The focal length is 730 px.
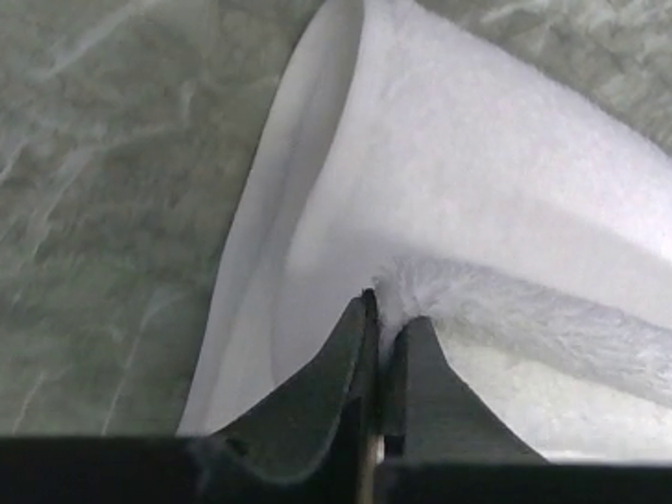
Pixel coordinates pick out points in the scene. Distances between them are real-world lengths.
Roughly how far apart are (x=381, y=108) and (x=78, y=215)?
0.086 m

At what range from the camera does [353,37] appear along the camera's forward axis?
193mm

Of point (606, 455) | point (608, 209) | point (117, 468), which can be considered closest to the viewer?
point (117, 468)

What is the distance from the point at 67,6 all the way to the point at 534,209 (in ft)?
0.472

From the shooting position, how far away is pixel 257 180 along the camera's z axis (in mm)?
216

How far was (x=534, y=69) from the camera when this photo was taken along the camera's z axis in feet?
0.741

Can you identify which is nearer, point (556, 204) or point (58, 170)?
point (58, 170)

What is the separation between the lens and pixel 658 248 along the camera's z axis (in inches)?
9.99

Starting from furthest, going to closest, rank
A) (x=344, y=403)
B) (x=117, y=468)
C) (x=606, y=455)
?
(x=606, y=455)
(x=344, y=403)
(x=117, y=468)

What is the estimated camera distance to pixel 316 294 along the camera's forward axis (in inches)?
7.86

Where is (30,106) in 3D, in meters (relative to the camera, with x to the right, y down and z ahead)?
(-0.076, -0.037, 0.190)

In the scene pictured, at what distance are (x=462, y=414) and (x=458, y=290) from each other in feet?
0.327

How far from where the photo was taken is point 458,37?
20.7 cm

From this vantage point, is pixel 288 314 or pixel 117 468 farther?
pixel 288 314

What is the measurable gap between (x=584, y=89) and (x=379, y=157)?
4.06 inches

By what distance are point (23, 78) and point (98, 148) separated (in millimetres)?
25

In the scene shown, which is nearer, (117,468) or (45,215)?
(117,468)

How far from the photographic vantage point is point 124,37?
194 mm

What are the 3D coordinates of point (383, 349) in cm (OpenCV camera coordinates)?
(0.8, 1.6, 11.9)

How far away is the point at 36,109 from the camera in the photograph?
0.191 m

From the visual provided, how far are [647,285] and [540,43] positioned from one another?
9.7 cm

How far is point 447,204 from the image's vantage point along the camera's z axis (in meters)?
0.212

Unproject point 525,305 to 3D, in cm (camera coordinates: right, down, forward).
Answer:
(5.4, 1.5, 20.1)
